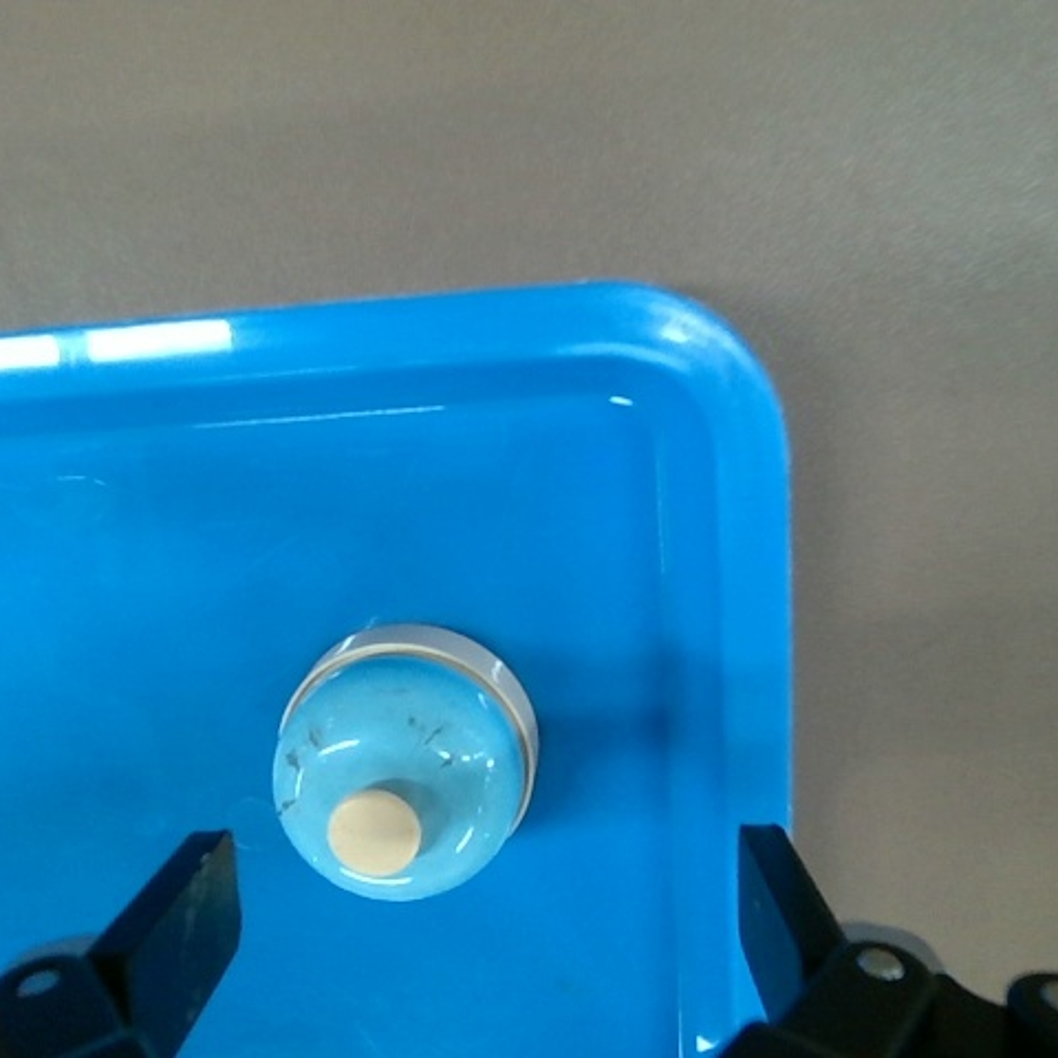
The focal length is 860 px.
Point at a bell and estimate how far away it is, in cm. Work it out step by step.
Position in the image: (411, 757)
Opposite edges: (382, 900), (428, 624)
Size in the image = sqrt((428 - 382)^2 + (900 - 624)^2) = 280 px
Actual size: about 6.4 cm
Depth = focal length * actual size / size in the image = 860 * 6.4 / 280 = 19.7 cm
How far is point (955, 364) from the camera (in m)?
0.193
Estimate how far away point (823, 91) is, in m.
0.182
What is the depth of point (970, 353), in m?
0.192
